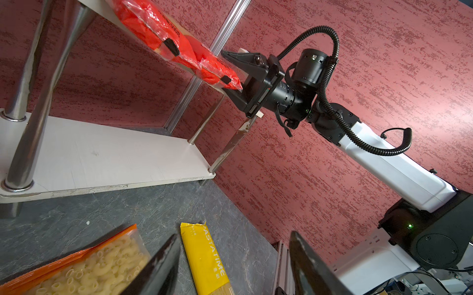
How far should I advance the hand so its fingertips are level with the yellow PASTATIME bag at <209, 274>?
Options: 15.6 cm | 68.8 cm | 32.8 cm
15.6 cm
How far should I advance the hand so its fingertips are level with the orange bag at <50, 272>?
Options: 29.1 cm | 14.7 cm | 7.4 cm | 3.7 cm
7.4 cm
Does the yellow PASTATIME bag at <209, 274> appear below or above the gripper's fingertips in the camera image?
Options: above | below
below
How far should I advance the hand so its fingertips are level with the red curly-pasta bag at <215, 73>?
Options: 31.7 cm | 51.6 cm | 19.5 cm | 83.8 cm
19.5 cm
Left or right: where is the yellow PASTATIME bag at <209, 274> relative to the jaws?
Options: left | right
left
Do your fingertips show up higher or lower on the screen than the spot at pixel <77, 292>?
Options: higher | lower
higher
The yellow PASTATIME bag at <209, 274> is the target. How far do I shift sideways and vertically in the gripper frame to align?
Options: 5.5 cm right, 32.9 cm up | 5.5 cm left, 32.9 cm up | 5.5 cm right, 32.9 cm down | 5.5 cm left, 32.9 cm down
5.5 cm left, 32.9 cm down
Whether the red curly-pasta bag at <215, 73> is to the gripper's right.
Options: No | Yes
No
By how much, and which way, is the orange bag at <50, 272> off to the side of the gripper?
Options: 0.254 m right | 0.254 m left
0.254 m left
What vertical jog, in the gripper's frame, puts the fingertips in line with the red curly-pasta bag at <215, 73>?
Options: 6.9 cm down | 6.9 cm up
6.9 cm up
